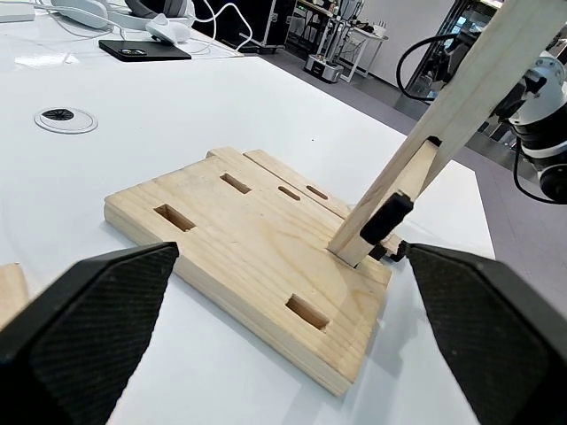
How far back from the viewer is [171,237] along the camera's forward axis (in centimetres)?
21.0

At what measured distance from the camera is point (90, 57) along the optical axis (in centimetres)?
45.0

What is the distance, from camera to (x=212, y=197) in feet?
0.85

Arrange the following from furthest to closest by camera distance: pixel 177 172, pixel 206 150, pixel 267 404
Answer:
pixel 206 150 > pixel 177 172 > pixel 267 404

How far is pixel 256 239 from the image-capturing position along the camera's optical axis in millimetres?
240

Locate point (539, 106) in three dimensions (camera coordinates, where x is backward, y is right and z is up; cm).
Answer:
(-28.8, 27.0, 13.7)

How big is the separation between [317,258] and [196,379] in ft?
0.44

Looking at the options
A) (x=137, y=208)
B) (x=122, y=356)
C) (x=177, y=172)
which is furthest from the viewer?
(x=177, y=172)

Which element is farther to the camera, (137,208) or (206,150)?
(206,150)

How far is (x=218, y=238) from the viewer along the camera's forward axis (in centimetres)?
22.5

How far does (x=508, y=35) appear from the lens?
0.16 meters

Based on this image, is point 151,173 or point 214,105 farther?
point 214,105

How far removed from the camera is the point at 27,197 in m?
0.22

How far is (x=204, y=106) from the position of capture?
449 millimetres

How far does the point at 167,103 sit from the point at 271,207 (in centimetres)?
27.8

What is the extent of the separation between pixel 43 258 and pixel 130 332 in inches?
7.19

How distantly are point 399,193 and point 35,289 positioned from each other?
0.23 m

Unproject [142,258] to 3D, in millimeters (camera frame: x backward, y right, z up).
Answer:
(-74, -41, -7)

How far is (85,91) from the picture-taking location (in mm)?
363

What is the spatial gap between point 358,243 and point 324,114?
469 mm

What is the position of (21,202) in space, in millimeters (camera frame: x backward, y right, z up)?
(-217, -218, 25)

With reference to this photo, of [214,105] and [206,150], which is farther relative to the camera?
[214,105]

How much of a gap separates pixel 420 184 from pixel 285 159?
0.927ft
